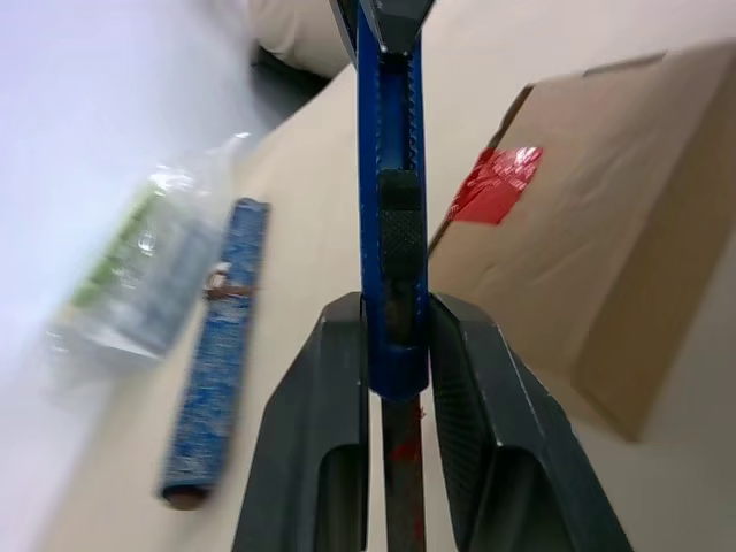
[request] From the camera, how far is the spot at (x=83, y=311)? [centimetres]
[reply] 55.9cm
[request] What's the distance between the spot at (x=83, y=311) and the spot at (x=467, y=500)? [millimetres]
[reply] 614mm
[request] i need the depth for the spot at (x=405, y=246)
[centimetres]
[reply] 9.0cm
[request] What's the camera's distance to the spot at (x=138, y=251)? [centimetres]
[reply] 51.2cm
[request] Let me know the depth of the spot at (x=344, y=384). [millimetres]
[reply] 65mm
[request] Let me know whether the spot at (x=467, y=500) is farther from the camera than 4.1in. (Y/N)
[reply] N
